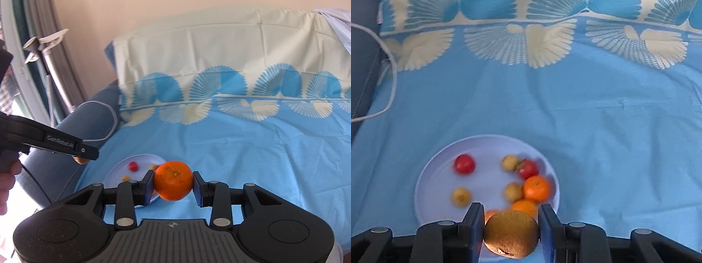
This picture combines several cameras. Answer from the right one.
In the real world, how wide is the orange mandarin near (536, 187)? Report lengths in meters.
That'd be about 0.040 meters.
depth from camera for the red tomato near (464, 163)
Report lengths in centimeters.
It's about 43.1 centimeters away.
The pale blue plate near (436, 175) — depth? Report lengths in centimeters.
That's 43.1 centimeters.
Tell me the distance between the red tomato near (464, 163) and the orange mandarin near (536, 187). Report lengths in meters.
Around 0.110 meters, point to point.
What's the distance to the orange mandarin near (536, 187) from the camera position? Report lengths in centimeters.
Around 39.6 centimeters.
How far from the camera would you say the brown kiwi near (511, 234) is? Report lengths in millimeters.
Depth: 127 millimeters.
